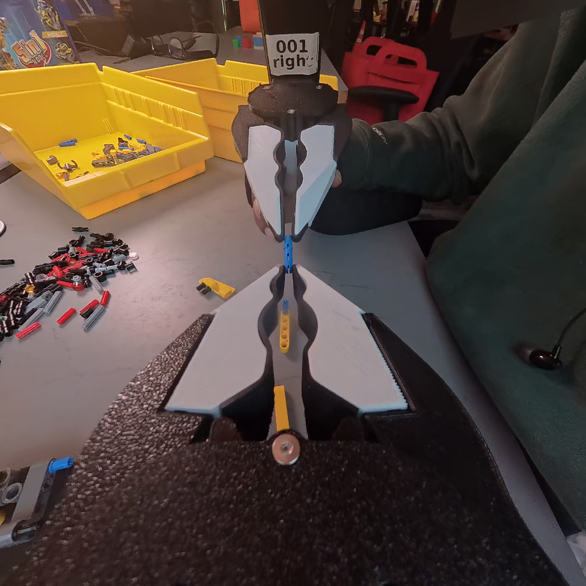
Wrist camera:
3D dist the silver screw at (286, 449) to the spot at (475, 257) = 235 mm
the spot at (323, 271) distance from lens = 269 mm
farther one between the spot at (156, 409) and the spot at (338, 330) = the spot at (338, 330)
